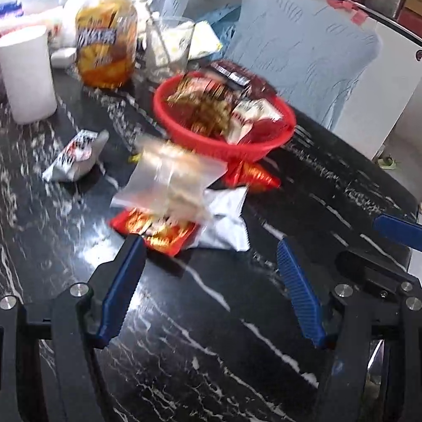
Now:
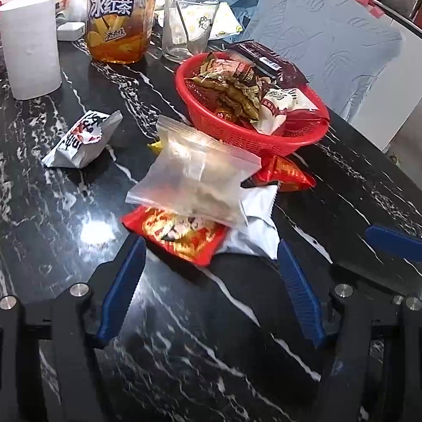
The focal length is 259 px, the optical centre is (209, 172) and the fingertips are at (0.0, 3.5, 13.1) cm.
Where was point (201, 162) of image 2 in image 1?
[170, 170]
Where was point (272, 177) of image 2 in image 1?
[239, 180]
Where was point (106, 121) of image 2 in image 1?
[95, 140]
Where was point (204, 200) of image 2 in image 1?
[176, 202]
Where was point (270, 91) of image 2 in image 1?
[239, 104]
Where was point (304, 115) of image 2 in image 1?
[269, 124]
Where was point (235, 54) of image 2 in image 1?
[209, 72]
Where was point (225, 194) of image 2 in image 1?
[194, 196]
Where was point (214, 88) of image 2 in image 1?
[188, 105]
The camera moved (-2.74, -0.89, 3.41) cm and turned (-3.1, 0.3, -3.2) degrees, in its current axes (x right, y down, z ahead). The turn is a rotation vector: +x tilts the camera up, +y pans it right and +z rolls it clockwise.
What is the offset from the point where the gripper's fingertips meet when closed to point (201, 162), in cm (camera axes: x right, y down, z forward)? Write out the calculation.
In image 1: (170, 170)
Lens distortion: small
Without the rotation = (170, 170) rotated by (3.1, -0.3, 3.2) degrees = (169, 154)
Disparity in x = 169 − 201 = -32 px
Pixels from centre = 169 − 209 = -40 px
Depth = (focal length × move right − pixels from centre × move ahead) ÷ disparity = (259 × (-2.74) − (-40) × 3.41) ÷ (-32) = (-709.66 − (-136.4)) ÷ (-32) = -573.26 ÷ (-32) = 17.9 cm
Right of the camera = (x − centre x) × depth ÷ focal length = (201 − 209) × 17.9 ÷ 259 = -0.6 cm
Down from the camera = (y − centre y) × depth ÷ focal length = (162 − 172) × 17.9 ÷ 259 = -0.7 cm
Offset = (right, down, depth) − fingertips = (-0.6, -0.7, 17.9) − (0.0, 3.5, 13.1) = (-0.6, -4.2, 4.8) cm
Between the fingers? no
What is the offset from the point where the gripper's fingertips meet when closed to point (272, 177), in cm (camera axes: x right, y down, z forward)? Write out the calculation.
In image 1: (239, 180)
Lens distortion: small
Without the rotation = (239, 180) rotated by (3.1, -0.3, 3.2) degrees = (238, 168)
Disparity in x = 238 − 272 = -34 px
Pixels from centre = 238 − 209 = 29 px
Depth = (focal length × move right − pixels from centre × move ahead) ÷ disparity = (259 × (-2.74) − 29 × 3.41) ÷ (-34) = (-709.66 − 98.89) ÷ (-34) = -808.55 ÷ (-34) = 23.8 cm
Right of the camera = (x − centre x) × depth ÷ focal length = (272 − 209) × 23.8 ÷ 259 = 5.8 cm
Down from the camera = (y − centre y) × depth ÷ focal length = (177 − 172) × 23.8 ÷ 259 = 0.5 cm
Offset = (right, down, depth) − fingertips = (5.8, 0.5, 23.8) − (0.0, 3.5, 13.1) = (5.8, -3.0, 10.7) cm
Between the fingers? no
